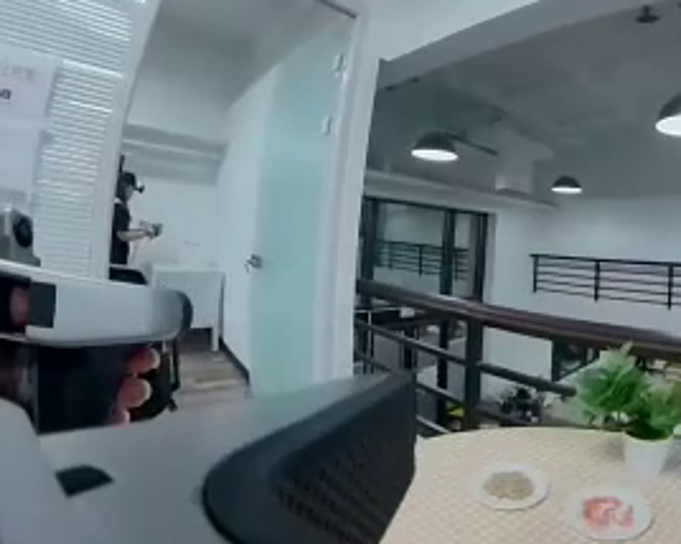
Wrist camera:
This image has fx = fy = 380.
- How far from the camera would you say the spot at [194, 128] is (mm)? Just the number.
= 4426
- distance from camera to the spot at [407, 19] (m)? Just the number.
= 1.747
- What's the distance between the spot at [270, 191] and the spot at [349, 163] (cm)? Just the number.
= 76.5
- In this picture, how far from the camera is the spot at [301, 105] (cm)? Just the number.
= 216.4
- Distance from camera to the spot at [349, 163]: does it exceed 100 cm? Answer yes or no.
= yes
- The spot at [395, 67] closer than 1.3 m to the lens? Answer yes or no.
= no
